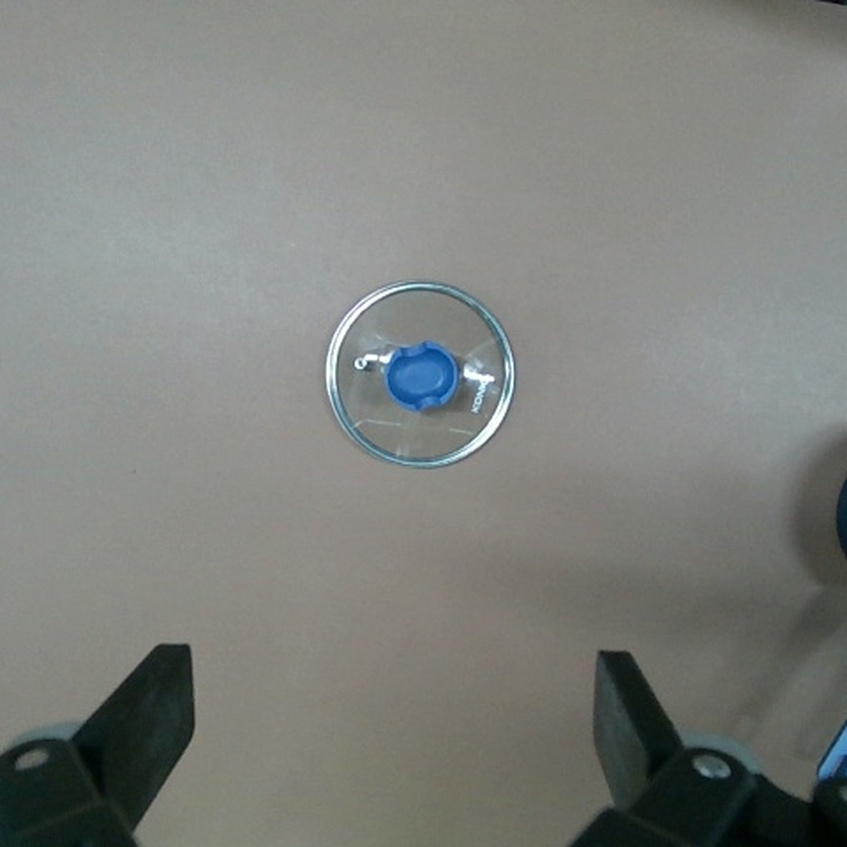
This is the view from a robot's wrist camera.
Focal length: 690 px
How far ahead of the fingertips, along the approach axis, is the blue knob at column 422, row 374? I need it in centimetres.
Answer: 43.0 centimetres.
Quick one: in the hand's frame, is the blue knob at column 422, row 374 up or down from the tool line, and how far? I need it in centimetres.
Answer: Up by 7.3 centimetres.
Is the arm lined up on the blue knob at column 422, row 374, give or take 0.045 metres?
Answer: No.
